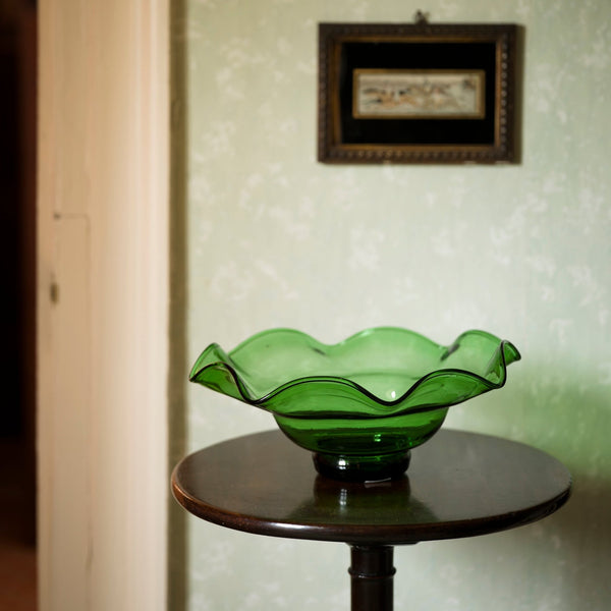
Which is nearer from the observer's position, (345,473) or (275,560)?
(345,473)

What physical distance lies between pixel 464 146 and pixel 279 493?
35.5 inches

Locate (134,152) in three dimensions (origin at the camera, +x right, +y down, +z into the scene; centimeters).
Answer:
(-36, -32, 173)

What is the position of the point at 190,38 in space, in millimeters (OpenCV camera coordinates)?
(-241, -562, 1715)

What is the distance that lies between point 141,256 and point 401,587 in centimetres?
92

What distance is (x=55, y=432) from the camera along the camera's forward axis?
190 cm

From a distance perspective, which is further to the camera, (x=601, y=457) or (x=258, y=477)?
(x=601, y=457)

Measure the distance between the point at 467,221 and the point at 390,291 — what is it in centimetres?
22

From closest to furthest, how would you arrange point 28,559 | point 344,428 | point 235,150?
point 344,428 → point 235,150 → point 28,559

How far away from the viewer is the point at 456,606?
179 cm

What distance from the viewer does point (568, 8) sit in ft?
5.66

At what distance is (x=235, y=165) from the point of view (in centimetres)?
173

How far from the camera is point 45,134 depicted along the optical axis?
1.85m

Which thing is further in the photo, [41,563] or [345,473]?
[41,563]

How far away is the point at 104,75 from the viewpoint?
5.81 feet

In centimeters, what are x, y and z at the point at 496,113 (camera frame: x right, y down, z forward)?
(40, -40, 172)

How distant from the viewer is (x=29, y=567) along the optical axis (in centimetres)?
289

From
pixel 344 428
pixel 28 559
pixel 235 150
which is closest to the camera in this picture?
pixel 344 428

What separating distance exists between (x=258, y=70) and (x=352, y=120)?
23 cm

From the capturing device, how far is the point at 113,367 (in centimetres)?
181

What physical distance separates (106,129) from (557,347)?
1.09 metres

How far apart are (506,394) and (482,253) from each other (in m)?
0.31

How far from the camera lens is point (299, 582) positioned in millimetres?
1775
